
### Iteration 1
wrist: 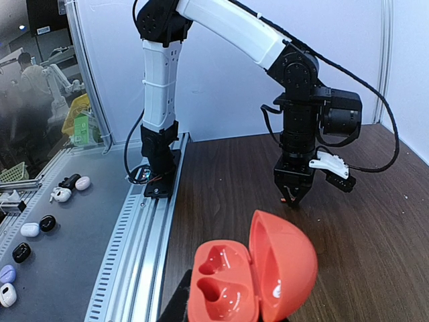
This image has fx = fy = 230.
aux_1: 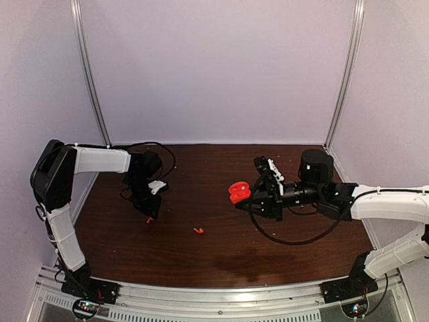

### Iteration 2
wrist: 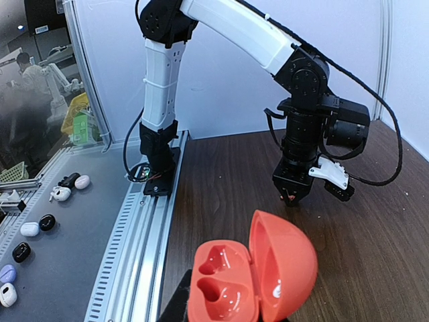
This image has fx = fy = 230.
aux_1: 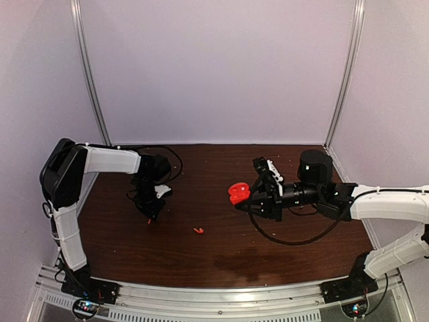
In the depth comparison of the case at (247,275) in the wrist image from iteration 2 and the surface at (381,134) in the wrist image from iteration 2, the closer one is the case at (247,275) in the wrist image from iteration 2.
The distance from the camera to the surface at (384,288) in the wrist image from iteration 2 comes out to 24.8 centimeters.
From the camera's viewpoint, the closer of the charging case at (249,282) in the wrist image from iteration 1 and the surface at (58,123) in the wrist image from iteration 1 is the charging case at (249,282) in the wrist image from iteration 1.
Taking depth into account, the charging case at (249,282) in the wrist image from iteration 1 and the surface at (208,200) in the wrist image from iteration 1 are 42.1 centimeters apart.
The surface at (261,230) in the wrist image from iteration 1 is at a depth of 8.1 centimeters.
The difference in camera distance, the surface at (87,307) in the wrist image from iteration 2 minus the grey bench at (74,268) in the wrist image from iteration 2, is -6.5 centimeters.
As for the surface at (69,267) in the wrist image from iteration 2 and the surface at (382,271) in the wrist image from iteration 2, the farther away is the surface at (69,267) in the wrist image from iteration 2.
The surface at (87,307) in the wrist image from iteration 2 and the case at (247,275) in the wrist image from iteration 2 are 37.6 centimeters apart.
